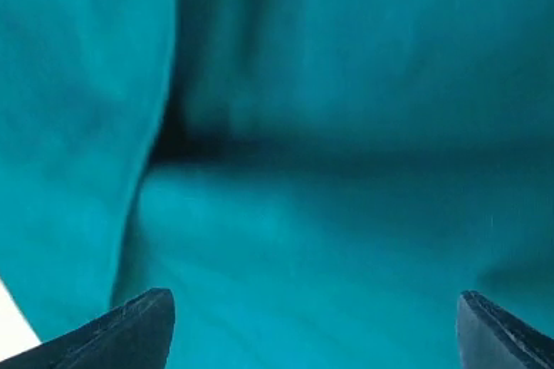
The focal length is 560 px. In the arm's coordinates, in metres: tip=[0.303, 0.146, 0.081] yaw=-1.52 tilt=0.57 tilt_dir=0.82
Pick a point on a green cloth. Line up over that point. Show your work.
Green cloth: pixel (526, 101)
Going straight down, the gripper lands at: (380, 228)
Offset right in the image ≈ 0.040 m
Offset up in the image ≈ 0.046 m
Image right, in the arm's axes = (cos(yaw), sin(yaw)) = (cos(-1.52), sin(-1.52)) = (0.051, -0.999)
Image up, in the arm's axes = (-sin(yaw), cos(yaw)) = (0.999, 0.051)
Move = offset right × image right + offset up × image up = 0.040 × (0.051, -0.999) + 0.046 × (0.999, 0.051) = (0.048, -0.038) m
Goal = tip + move = (0.303, 0.146) + (0.048, -0.038) = (0.351, 0.108) m
Length of the move = √(0.048² + (-0.038)²) = 0.061 m
Already lined up (within 0.02 m)? 0.061 ≥ 0.02, so no
